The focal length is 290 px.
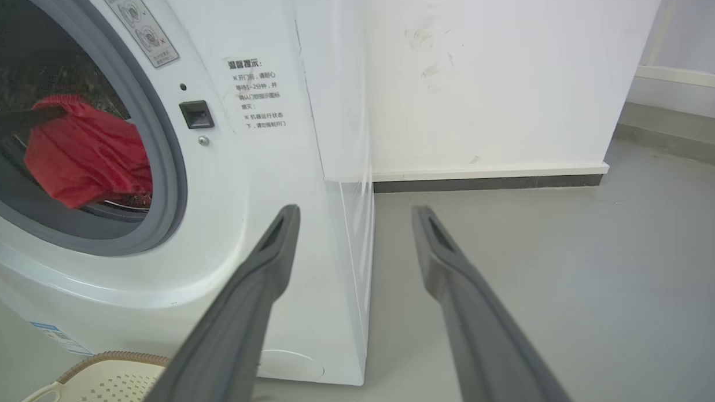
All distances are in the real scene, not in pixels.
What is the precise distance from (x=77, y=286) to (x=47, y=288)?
0.05 m

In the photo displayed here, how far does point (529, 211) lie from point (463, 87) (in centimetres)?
39.8

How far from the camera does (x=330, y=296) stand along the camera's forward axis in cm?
32.9

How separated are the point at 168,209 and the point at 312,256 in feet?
0.52

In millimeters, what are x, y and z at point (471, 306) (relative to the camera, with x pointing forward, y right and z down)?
(73, 29, 27)

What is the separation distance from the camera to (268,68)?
0.18m

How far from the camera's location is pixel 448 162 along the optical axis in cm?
89.5

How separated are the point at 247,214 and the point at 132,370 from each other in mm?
387

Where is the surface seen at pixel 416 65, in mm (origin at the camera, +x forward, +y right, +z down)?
(745, 155, -358)

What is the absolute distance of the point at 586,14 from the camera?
63.5 centimetres

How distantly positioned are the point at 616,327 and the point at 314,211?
2.085 ft

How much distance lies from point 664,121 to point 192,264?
159.6 centimetres

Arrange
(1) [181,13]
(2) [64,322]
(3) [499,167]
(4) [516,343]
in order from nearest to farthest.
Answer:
(4) [516,343]
(1) [181,13]
(2) [64,322]
(3) [499,167]

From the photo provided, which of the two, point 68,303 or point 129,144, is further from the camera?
point 68,303

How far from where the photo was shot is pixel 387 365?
0.52 metres

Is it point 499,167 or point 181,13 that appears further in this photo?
point 499,167

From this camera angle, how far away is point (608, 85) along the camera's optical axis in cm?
71.5

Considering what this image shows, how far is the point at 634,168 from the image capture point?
3.035ft

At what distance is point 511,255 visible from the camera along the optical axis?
70.2cm

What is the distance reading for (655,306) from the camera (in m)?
0.55

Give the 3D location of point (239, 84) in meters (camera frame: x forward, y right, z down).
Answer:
(0.192, -0.080, -0.080)

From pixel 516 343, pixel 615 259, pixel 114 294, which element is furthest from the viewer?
pixel 615 259

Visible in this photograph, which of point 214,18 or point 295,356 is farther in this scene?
point 295,356
